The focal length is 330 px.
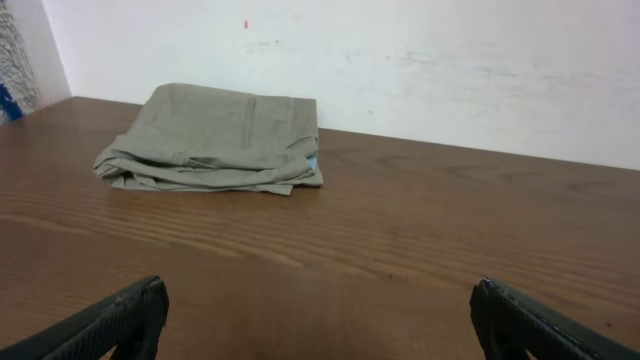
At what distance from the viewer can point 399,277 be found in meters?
0.323

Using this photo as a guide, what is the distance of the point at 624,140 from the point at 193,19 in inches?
30.99

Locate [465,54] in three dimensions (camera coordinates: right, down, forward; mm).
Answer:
(233, -206, 526)

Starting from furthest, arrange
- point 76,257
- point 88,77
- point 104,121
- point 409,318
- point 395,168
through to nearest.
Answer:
point 88,77, point 104,121, point 395,168, point 76,257, point 409,318

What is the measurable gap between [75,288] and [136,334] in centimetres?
26.4

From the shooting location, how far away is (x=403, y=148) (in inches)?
22.88

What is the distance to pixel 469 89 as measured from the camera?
55.5 cm

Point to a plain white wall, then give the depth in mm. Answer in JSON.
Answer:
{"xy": [420, 70], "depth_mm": 547}

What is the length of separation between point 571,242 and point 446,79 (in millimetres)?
308

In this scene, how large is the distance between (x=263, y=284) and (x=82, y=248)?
0.602 ft

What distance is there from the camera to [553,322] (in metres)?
0.065

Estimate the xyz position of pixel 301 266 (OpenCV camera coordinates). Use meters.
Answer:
(-0.021, 0.085, 0.323)

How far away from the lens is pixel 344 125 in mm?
615

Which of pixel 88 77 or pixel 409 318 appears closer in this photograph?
pixel 409 318

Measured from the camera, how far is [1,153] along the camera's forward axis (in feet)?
1.455

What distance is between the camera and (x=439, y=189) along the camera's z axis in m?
0.473

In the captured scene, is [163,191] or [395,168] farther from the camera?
[395,168]

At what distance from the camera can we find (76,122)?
0.546m
